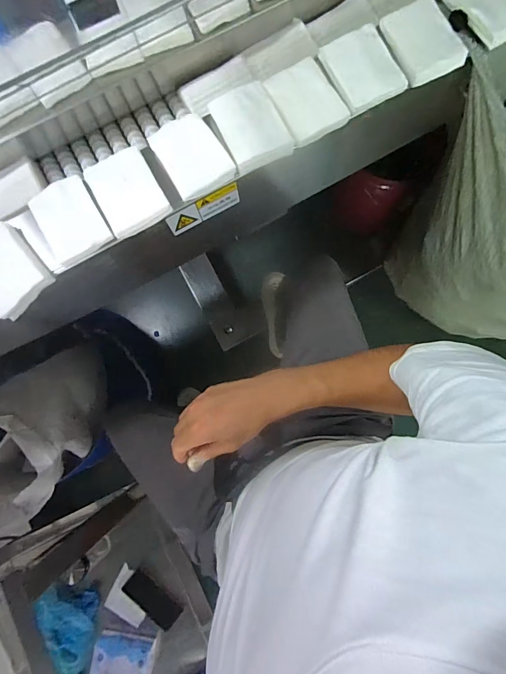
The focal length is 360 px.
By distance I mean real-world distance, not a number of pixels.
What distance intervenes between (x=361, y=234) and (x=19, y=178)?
99.2 centimetres

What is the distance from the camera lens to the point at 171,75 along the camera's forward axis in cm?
53.7

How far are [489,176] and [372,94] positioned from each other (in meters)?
0.288

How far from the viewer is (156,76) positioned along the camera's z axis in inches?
21.69

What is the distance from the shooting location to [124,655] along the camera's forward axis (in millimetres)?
845

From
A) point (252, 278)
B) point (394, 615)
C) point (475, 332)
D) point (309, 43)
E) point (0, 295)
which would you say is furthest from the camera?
point (252, 278)

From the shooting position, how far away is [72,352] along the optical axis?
2.738 feet

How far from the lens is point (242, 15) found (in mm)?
484

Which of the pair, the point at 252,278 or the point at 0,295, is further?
the point at 252,278

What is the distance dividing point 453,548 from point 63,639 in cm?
105.1

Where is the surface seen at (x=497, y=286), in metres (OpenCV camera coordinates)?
(0.536, -0.112, 0.782)

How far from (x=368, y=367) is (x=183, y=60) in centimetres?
51.9

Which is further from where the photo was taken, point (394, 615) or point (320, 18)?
point (320, 18)

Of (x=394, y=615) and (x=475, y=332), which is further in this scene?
(x=475, y=332)

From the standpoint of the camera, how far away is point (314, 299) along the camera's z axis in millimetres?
696

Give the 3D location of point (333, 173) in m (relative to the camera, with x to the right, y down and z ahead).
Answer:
(0.198, -0.402, 0.877)

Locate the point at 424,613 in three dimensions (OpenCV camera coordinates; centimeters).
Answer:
(8.6, 13.9, 17.9)

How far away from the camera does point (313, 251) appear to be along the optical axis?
1194 mm

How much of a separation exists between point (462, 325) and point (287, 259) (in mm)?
565

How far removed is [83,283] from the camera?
1.202 m

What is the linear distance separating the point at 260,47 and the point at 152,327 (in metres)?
1.012

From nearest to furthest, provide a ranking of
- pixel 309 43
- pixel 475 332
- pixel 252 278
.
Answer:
1. pixel 309 43
2. pixel 475 332
3. pixel 252 278

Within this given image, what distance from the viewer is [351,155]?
82.8cm
